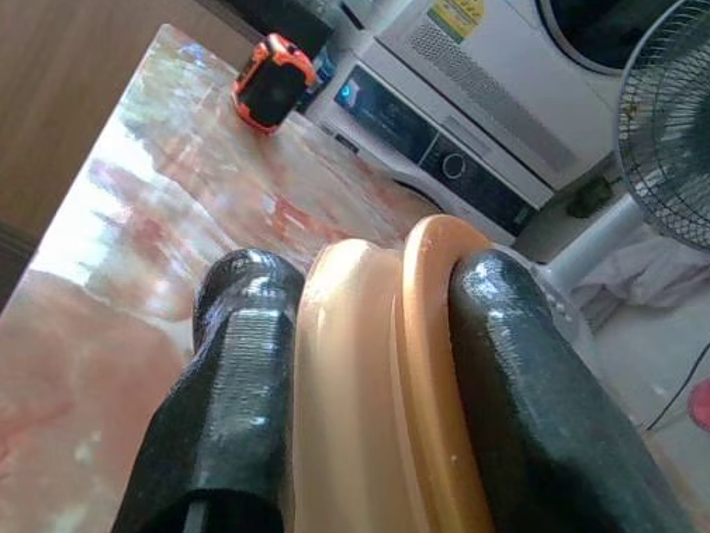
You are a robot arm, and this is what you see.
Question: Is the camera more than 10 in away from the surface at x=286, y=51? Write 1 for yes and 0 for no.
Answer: 1

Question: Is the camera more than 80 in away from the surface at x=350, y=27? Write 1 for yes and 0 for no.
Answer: 0

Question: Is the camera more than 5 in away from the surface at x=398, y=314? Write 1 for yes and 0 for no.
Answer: 0

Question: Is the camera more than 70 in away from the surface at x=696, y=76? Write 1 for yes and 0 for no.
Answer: 0

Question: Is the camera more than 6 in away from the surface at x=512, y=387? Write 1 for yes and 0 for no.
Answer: 0

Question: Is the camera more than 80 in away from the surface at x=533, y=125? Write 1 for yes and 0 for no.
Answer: 0

